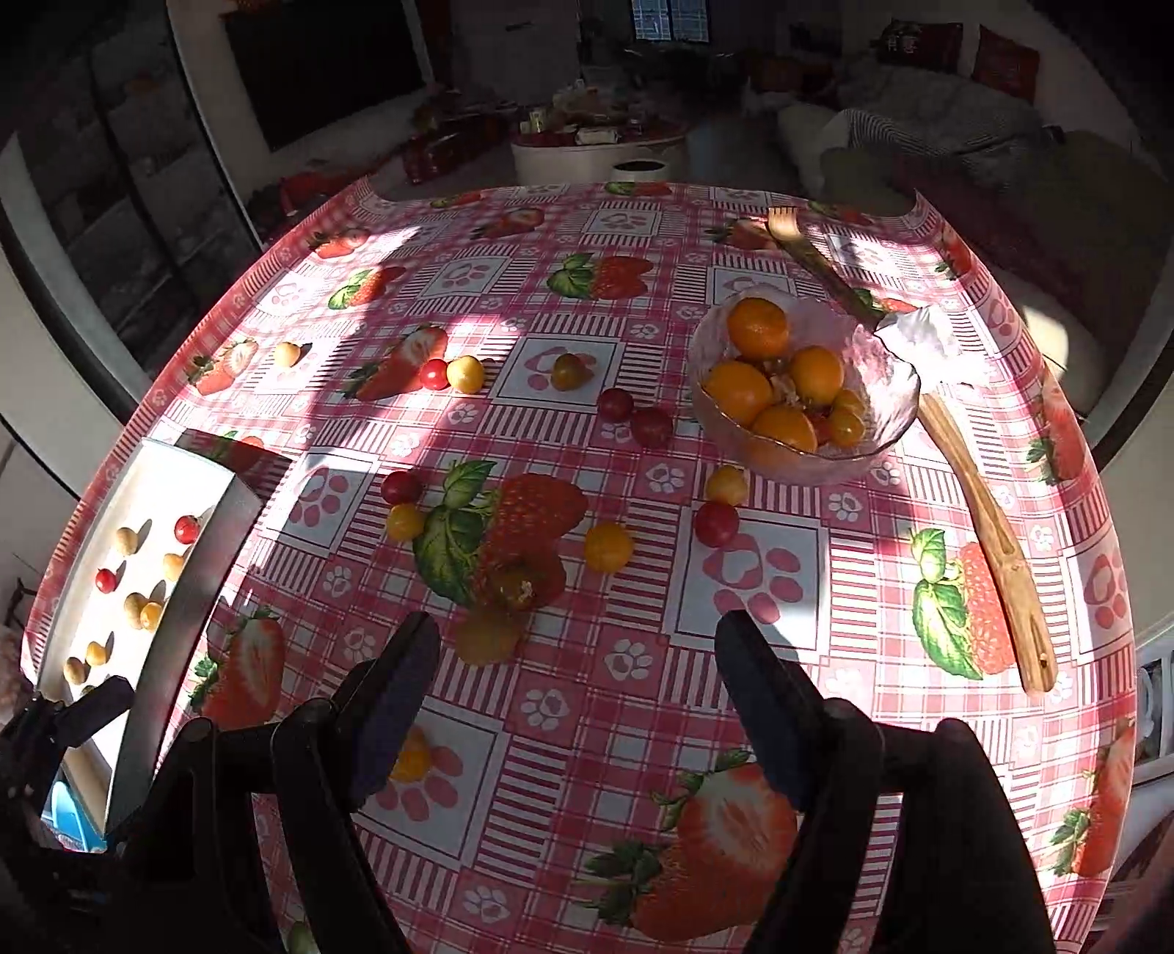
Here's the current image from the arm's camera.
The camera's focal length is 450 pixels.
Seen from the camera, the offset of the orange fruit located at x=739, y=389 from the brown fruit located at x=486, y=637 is 11.6 centimetres to the right, 10.9 centimetres up and 3.5 centimetres forward.
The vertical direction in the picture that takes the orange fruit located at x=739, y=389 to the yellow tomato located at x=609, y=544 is down.
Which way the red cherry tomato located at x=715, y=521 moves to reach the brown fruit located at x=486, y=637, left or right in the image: left.
